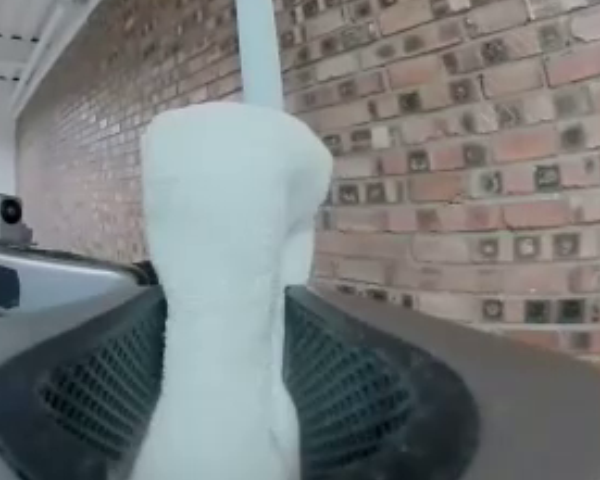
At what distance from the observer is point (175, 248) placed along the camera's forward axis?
0.346ft

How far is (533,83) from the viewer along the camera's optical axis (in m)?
0.51

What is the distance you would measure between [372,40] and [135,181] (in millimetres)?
1175

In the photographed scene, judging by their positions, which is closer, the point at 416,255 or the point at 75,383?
the point at 75,383

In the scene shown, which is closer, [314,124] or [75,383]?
[75,383]

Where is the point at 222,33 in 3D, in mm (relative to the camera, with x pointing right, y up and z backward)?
(-244, 676, -907)

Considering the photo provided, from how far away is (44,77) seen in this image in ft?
7.35

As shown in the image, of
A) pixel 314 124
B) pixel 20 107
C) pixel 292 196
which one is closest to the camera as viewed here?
pixel 292 196

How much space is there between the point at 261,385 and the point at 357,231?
27.16 inches

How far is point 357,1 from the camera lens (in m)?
0.65

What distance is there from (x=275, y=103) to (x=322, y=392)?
67.0 cm

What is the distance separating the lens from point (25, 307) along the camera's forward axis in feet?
0.41

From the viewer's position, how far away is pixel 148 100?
47.81 inches

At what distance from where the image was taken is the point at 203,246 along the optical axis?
105 millimetres

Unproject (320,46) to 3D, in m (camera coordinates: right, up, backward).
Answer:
(0.069, 0.481, -0.732)

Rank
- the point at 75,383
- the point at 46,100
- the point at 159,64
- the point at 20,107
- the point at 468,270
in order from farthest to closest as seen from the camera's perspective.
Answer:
the point at 20,107, the point at 46,100, the point at 159,64, the point at 468,270, the point at 75,383

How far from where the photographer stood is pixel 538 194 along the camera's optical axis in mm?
563

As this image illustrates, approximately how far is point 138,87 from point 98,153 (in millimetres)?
545

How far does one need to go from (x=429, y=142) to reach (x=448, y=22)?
255mm

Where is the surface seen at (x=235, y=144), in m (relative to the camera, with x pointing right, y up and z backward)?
(-0.022, 0.032, -0.107)

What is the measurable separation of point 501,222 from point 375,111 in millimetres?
349

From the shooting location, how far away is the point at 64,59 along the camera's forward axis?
188.1 centimetres

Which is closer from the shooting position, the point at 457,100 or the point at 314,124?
the point at 457,100
